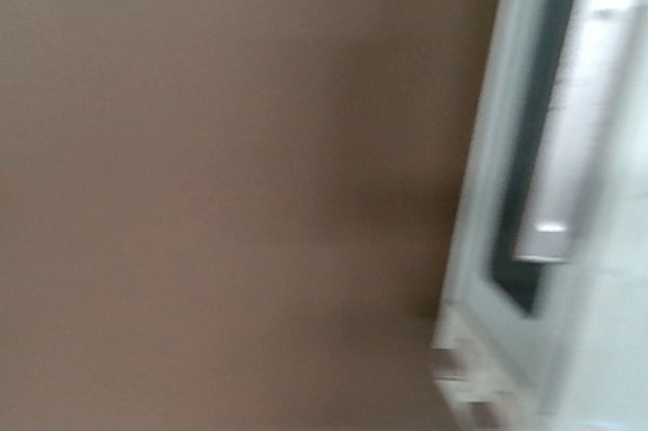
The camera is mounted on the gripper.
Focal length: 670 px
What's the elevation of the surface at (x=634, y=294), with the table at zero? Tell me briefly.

Its height is 8.2 inches.

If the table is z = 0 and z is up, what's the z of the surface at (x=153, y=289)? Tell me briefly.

Its height is 0.0 inches.

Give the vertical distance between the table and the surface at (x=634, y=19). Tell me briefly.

It's 7.5 inches up.

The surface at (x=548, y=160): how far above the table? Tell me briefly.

Its height is 7.3 inches.

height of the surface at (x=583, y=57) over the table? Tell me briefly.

It's 7.4 inches up.

